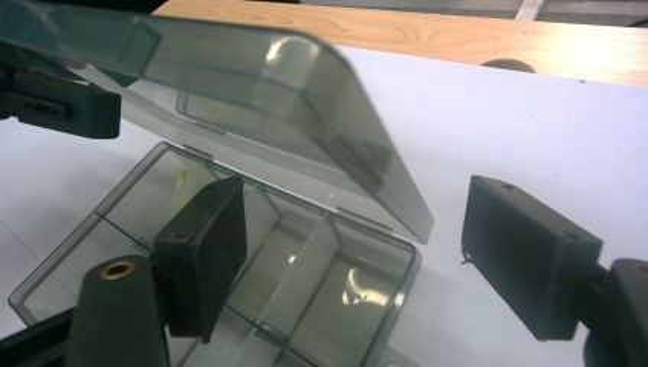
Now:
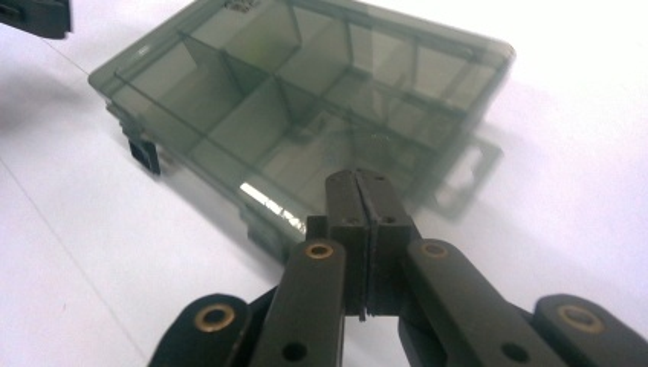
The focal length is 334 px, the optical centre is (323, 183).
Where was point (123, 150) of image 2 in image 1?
hidden
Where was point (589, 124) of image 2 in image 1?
hidden
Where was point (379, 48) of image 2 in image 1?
[301, 210]
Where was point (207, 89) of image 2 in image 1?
hidden
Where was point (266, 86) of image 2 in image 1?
hidden
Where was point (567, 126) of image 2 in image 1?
hidden
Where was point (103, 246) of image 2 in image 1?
out of view
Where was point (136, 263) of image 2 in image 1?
out of view
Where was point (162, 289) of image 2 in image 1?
out of view
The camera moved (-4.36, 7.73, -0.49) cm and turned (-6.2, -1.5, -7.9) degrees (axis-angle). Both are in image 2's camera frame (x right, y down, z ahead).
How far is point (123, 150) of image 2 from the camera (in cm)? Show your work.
Match in image 1: hidden, so can't triangulate
Estimated depth: about 23.5 cm
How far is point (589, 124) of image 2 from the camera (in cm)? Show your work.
Match in image 1: hidden, so can't triangulate
Estimated depth: about 17.7 cm
